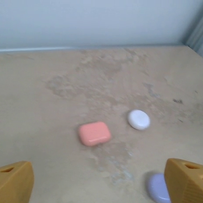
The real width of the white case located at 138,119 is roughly 2 inches.
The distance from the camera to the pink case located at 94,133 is 13 inches.
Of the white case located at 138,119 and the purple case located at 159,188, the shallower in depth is the purple case.
